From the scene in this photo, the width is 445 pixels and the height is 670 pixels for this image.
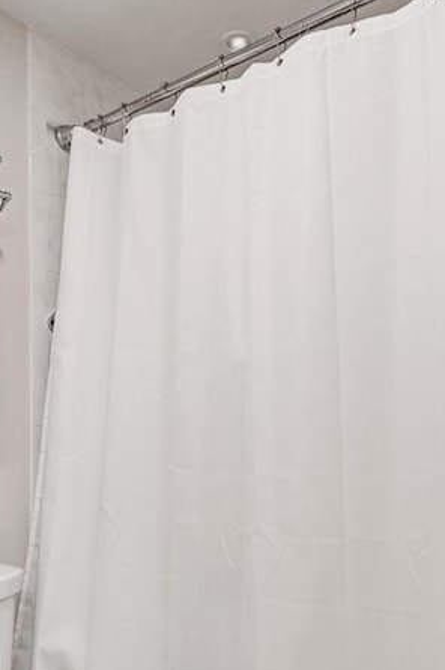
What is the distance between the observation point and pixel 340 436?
3.98 ft

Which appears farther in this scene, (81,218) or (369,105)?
(81,218)

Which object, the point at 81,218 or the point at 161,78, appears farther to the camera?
the point at 161,78

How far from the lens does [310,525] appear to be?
1.20 metres

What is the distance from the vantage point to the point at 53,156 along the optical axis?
1844mm

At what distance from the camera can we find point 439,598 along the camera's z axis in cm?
105

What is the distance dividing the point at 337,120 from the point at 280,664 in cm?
102

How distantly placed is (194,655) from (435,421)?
71 centimetres

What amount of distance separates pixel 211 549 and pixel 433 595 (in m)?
0.47

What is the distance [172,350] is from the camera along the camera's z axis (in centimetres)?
149

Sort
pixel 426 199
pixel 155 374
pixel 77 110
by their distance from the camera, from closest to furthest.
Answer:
pixel 426 199
pixel 155 374
pixel 77 110

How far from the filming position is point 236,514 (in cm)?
134

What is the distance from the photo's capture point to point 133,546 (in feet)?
4.81

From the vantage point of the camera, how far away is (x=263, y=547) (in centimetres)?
124

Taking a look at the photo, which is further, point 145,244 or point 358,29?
point 145,244

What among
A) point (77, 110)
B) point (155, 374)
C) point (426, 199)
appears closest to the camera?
point (426, 199)

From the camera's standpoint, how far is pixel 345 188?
1285 mm

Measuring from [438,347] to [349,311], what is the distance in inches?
7.4

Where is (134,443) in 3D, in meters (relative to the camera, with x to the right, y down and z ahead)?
(-0.20, 0.25, 1.51)

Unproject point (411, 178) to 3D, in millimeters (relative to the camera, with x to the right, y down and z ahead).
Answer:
(326, -263, 1206)

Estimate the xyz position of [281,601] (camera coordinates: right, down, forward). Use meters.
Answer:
(0.11, 0.50, 1.20)

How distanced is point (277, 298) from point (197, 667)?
0.79 m

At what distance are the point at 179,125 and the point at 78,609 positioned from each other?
1.14 metres
